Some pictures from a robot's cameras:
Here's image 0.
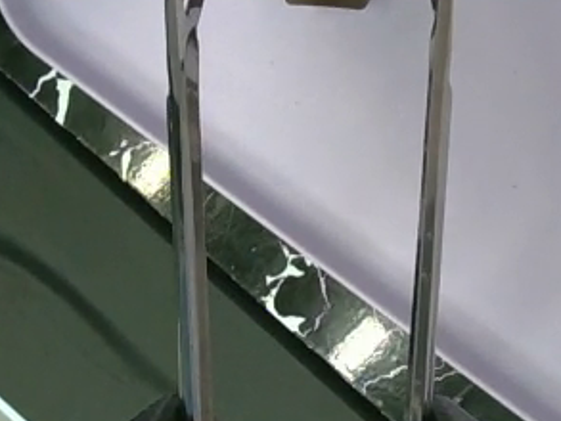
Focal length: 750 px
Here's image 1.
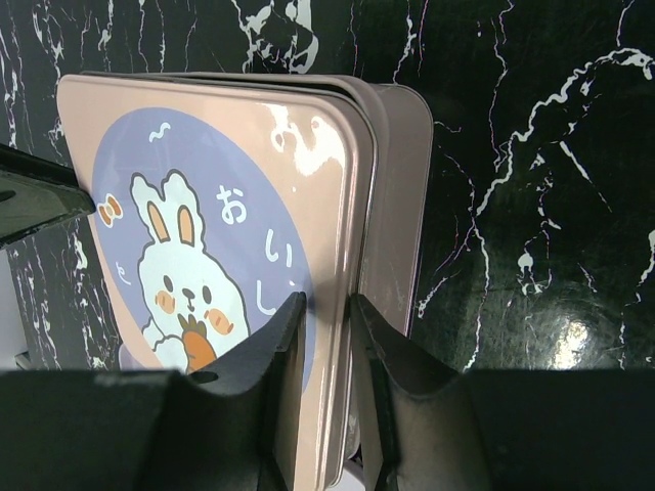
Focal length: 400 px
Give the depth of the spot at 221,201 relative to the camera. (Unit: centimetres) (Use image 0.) approximately 29.8 cm
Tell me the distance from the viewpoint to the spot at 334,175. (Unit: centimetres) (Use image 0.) approximately 28.0 cm
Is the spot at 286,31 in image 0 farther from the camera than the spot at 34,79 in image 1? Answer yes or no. no
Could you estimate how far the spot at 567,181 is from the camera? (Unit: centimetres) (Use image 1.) approximately 15.5 cm
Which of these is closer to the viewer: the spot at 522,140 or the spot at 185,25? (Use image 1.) the spot at 522,140
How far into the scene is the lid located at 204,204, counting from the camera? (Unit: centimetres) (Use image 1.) approximately 17.3 cm
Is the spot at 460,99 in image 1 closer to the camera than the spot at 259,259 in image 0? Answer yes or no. yes
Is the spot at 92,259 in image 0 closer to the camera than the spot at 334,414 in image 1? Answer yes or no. no
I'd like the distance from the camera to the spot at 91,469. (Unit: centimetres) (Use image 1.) approximately 2.9 cm
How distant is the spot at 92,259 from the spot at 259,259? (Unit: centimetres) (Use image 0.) approximately 7.3 cm
